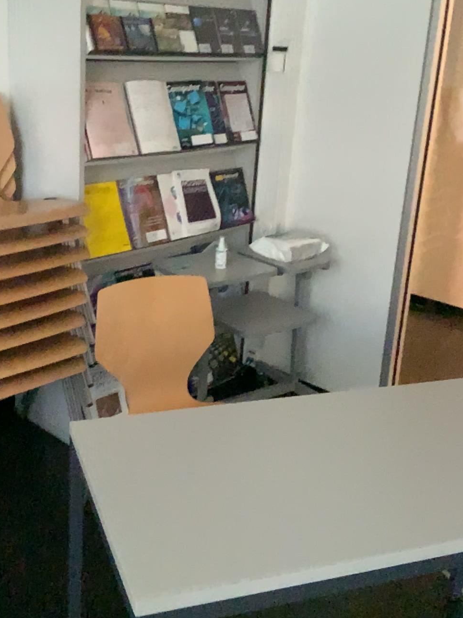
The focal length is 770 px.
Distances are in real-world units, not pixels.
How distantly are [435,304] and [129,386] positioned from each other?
2.86 m

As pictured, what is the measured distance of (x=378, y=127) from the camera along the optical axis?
3.07 m

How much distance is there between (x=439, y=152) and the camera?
15.0 ft

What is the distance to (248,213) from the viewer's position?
11.4 feet

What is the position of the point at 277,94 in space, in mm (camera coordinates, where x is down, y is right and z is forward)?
(-936, 202, 3308)

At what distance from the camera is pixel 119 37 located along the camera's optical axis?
2655mm

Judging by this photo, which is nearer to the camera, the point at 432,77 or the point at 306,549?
the point at 306,549

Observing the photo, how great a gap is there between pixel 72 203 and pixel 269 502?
1.54 meters

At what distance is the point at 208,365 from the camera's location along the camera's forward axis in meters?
2.74

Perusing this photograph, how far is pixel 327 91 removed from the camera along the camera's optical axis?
3.17 metres

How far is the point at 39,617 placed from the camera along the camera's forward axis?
2.22 m

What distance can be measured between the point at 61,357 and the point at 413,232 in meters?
1.48

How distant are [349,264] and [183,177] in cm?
80

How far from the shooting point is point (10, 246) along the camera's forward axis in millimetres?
2371

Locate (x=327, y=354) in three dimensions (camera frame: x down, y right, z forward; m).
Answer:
(0.20, 0.42, 3.44)

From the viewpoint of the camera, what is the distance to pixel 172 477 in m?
1.60

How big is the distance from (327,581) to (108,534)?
1.31ft

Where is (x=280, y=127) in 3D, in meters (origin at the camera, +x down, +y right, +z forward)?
(-0.80, 0.22, 3.34)

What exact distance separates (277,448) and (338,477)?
0.16m
